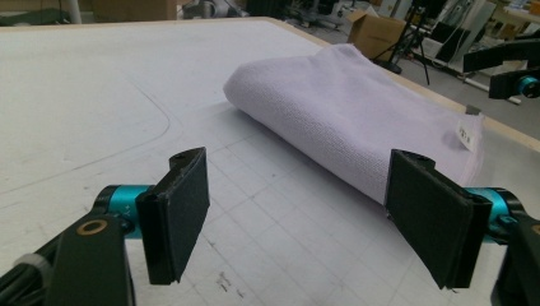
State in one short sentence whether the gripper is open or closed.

The gripper is open.

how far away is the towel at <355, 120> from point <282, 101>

about 0.060 m

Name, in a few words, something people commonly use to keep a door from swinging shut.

A doorstop

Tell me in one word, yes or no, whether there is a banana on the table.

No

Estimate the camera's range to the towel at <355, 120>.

about 0.216 m

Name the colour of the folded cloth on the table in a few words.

Pale lavender

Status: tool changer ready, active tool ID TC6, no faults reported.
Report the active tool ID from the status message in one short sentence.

The active tool ID is TC6.

